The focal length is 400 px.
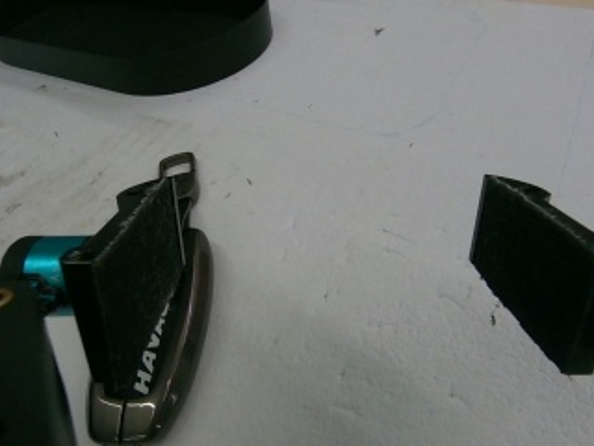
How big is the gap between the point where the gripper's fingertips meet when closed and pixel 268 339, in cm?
6.1

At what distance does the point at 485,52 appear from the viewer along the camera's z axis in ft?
0.922

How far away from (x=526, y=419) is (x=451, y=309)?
4.3 cm

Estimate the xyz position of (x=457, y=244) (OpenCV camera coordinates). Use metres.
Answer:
(0.070, 0.009, 0.176)

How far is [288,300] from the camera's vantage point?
168 millimetres

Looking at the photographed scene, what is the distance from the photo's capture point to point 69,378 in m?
0.155

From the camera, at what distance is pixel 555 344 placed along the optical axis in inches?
3.22

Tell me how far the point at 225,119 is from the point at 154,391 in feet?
0.571

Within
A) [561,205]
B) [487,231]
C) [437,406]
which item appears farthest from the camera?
[561,205]

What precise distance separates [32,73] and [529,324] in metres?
0.404

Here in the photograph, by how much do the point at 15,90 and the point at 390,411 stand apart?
0.364 metres

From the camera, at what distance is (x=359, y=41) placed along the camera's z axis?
312 mm

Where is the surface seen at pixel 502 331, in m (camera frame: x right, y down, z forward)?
(0.076, 0.040, 0.149)

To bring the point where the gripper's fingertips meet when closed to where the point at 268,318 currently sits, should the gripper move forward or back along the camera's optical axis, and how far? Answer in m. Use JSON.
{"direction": "forward", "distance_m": 0.051}

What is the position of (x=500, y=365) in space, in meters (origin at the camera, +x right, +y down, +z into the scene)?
(0.071, 0.050, 0.141)

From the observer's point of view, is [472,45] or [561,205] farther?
[472,45]

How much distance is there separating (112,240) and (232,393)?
89 millimetres

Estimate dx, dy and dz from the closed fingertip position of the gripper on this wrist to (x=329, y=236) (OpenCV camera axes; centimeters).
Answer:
(0.7, -0.2, 7.5)

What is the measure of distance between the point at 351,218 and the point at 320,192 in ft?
0.080

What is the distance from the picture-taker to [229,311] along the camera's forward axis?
0.167m

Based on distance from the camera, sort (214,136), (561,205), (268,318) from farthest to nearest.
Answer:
(214,136) > (561,205) > (268,318)

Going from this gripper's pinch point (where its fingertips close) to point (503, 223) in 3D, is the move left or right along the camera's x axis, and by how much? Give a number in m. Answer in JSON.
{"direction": "right", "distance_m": 0.042}

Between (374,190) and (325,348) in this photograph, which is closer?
(325,348)

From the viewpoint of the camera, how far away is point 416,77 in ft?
0.882

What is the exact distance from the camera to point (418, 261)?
0.568 feet

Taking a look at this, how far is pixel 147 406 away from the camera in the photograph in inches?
5.32

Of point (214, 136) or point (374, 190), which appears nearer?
point (374, 190)
